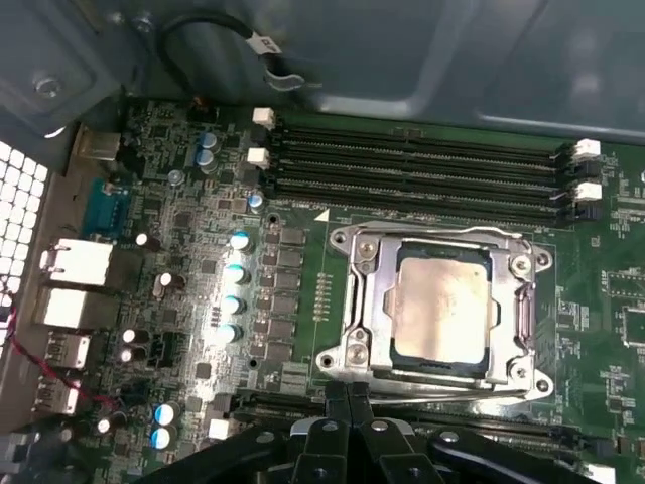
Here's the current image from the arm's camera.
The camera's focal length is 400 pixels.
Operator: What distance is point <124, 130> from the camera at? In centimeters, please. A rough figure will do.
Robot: 20
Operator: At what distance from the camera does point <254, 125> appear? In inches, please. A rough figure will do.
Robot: 7
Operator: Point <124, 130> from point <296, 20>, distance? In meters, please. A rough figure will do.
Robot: 0.10
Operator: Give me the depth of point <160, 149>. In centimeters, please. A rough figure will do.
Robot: 20
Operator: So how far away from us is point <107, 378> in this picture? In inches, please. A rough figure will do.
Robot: 7
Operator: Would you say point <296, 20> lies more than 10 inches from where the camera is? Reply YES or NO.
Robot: NO
